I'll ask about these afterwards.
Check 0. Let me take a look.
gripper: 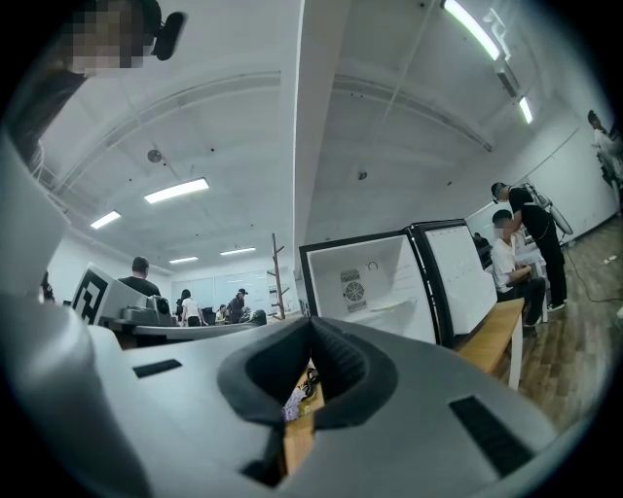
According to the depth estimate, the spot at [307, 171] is 125 centimeters from the camera.
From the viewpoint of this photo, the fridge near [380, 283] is 62 centimeters away.
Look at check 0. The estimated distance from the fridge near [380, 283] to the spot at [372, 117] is 256 centimeters.
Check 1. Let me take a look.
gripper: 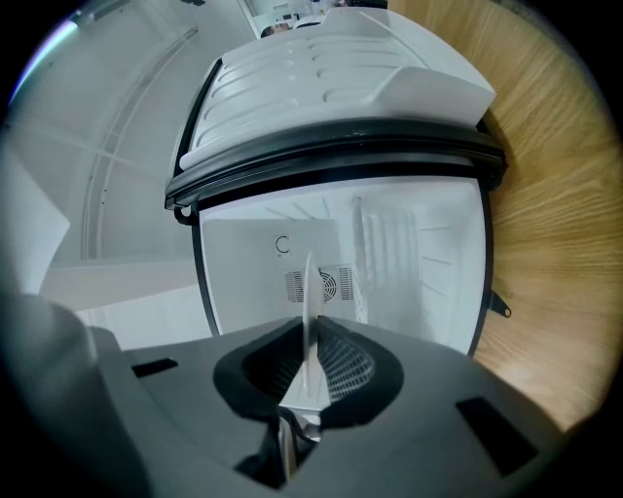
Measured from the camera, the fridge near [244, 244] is 28 centimeters away.
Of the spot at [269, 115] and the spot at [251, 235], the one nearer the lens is the spot at [269, 115].
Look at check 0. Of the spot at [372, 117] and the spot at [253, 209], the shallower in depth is the spot at [372, 117].
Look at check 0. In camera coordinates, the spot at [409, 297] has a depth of 49 centimeters.
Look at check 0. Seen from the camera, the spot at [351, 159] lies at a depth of 254 centimeters.
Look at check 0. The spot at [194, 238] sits 390 centimeters from the camera.
